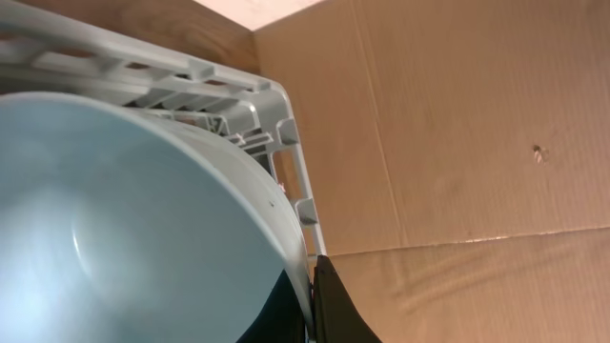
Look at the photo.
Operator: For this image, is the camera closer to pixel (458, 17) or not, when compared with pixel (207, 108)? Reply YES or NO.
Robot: NO
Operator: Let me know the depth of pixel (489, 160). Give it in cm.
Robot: ~42.0cm
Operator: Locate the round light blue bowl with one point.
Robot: (113, 219)
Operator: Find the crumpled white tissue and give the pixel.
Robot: no crumpled white tissue in this image
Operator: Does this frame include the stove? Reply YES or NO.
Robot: NO
